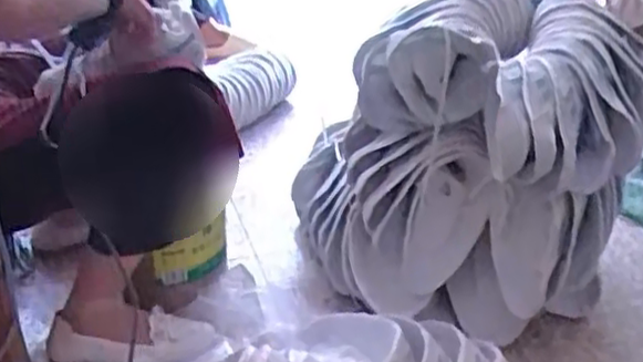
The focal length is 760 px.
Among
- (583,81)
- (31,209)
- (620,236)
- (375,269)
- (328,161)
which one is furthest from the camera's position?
(620,236)

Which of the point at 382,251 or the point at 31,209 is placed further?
the point at 382,251

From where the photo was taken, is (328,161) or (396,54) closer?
(396,54)

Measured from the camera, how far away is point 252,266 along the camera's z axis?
1354mm

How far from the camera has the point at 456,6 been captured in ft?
4.215

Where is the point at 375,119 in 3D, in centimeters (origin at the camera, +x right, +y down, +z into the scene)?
(8.8, -10.0, 123.6)

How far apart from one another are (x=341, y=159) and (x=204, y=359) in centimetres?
45.6

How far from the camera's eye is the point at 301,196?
1470 mm

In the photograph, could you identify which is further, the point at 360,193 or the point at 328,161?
the point at 328,161

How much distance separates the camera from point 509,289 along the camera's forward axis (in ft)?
4.137

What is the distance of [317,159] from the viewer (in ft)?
4.770

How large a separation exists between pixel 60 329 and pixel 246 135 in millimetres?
937

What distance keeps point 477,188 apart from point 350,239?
227 mm

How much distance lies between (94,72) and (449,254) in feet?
2.041

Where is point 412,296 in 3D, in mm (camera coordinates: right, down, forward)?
(142, 180, 1202)

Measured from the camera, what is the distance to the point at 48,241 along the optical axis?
1.295m

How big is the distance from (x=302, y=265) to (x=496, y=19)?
551 mm

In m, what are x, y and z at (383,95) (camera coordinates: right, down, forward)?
(0.096, -0.132, 1.183)

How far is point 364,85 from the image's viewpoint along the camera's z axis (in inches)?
47.07

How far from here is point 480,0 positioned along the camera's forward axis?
51.37 inches

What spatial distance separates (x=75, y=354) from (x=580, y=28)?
91.1cm

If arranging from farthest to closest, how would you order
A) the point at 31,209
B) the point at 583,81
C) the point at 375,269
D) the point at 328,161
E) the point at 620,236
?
the point at 620,236, the point at 328,161, the point at 375,269, the point at 583,81, the point at 31,209

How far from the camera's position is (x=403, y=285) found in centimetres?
121.2
